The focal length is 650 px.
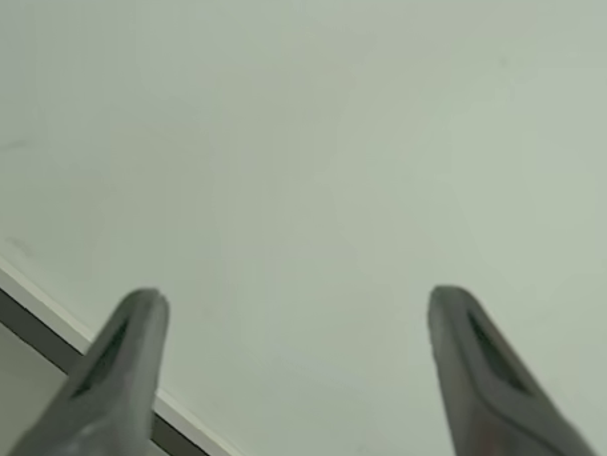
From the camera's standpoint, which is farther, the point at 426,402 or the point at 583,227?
the point at 426,402

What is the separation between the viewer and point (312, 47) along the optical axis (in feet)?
2.008

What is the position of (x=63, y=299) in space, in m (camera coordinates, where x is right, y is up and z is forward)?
(-0.277, -0.083, 0.739)

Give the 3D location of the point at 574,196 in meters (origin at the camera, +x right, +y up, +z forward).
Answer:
(0.279, 0.032, 0.677)

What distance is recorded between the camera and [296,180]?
2.204ft

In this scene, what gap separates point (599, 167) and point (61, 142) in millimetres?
543

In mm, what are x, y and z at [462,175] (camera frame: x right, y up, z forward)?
(162, 53, 668)

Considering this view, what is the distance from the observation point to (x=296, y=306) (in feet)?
2.426

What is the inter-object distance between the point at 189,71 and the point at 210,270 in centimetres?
21.9

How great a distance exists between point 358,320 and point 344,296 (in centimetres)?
3.6

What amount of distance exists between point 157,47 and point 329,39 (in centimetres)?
16.1

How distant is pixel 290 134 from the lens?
65.0 centimetres

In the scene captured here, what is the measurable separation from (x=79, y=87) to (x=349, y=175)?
0.280 metres

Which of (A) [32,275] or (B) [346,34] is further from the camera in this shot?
(A) [32,275]

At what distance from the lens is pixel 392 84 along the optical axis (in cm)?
62.8

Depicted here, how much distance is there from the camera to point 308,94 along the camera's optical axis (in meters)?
0.631

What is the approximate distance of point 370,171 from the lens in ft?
2.189

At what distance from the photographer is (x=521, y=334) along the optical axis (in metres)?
0.750

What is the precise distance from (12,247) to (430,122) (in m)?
0.468

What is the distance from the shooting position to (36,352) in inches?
30.25

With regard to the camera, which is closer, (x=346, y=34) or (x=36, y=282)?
(x=346, y=34)
